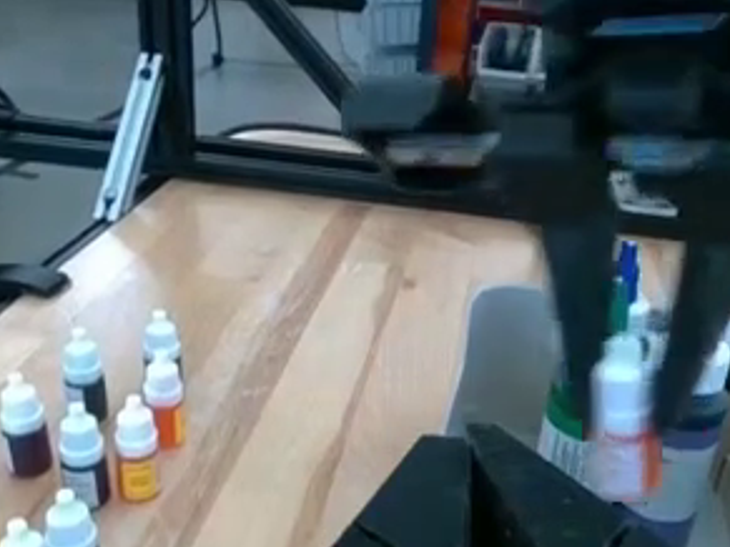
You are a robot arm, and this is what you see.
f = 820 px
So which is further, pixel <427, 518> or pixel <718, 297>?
Pixel <718, 297>
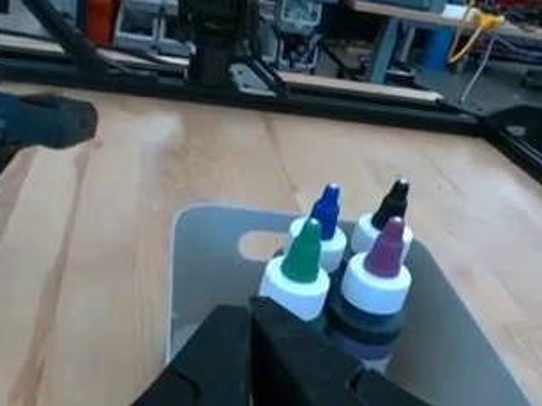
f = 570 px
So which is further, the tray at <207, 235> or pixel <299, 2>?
Pixel <299, 2>
